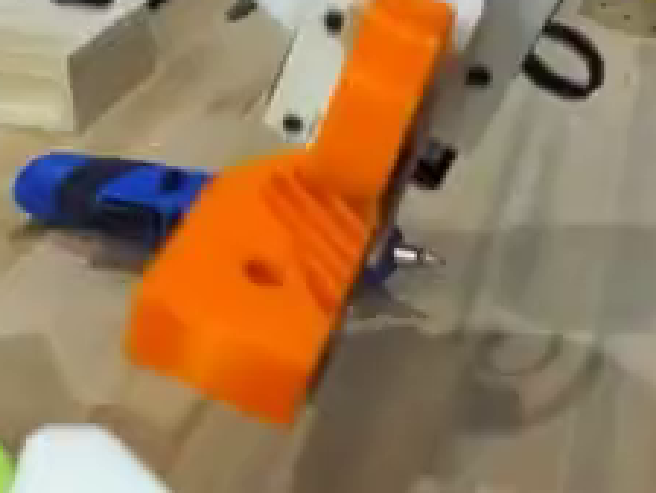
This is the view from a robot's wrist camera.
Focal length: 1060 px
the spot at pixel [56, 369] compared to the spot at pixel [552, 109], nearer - the spot at pixel [56, 369]
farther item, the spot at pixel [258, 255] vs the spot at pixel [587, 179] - the spot at pixel [587, 179]
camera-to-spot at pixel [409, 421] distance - 43.0 centimetres
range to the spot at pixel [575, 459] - 41.2 centimetres
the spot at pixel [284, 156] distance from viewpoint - 25.1 centimetres
